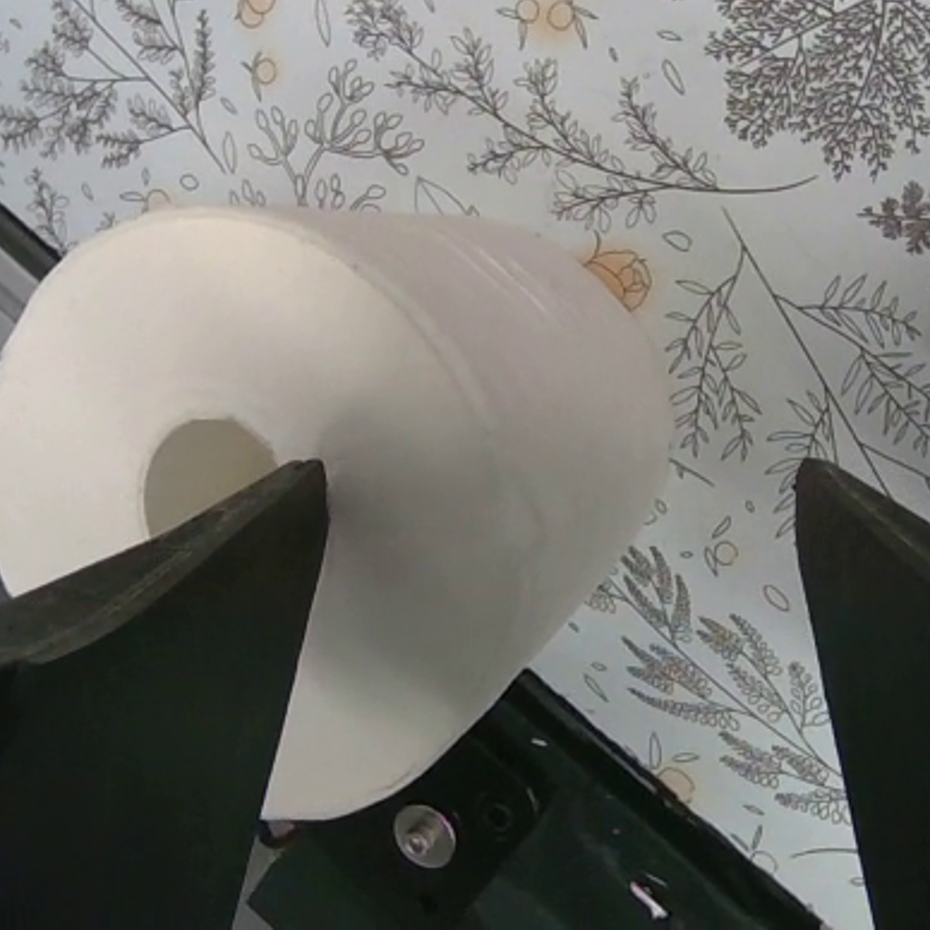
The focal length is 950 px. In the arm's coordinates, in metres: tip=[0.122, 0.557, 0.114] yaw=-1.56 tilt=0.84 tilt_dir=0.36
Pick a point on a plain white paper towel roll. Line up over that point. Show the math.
Plain white paper towel roll: at (478, 396)
Spot straight below the gripper: (557, 486)
Error right in the image: about -0.009 m
Error up in the image: about 0.015 m
Image right, in the arm's axes = (cos(yaw), sin(yaw)) = (cos(-1.56), sin(-1.56)) = (0.011, -1.000)
Image up, in the arm's axes = (-sin(yaw), cos(yaw)) = (1.000, 0.011)
Move = error right * image right + error up * image up = -0.009 * (0.011, -1.000) + 0.015 * (1.000, 0.011) = (0.015, 0.009) m
New position = tip + move = (0.122, 0.557) + (0.015, 0.009) = (0.137, 0.566) m
Distance to move = sqrt(0.015^2 + 0.009^2) = 0.017 m
Lined up to begin with (within 0.02 m)? 0.017 < 0.02, so yes
